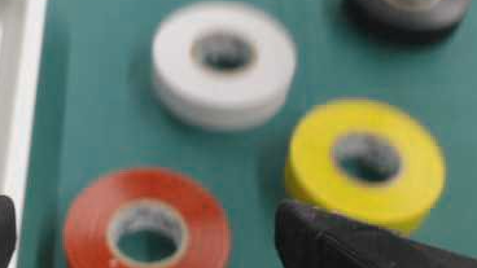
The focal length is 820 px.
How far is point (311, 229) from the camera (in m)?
0.149
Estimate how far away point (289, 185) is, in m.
0.407
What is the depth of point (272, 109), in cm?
43.7
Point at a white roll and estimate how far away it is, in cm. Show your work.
Position in the image: (222, 55)
Edge pixels: (153, 66), (294, 66)
Size in pixels = 294 - 153 = 141 px
True size ≈ 7.5 cm
Distance from the camera = focal length * true size / size in pixels = 820 * 7.5 / 141 = 43.6 cm
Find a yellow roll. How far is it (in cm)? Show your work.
Position in the image: (366, 132)
Edge pixels: (292, 136), (443, 183)
Size in pixels = sqrt((443 - 292)^2 + (183 - 136)^2) = 158 px
True size ≈ 7.5 cm
Distance from the camera = focal length * true size / size in pixels = 820 * 7.5 / 158 = 38.9 cm
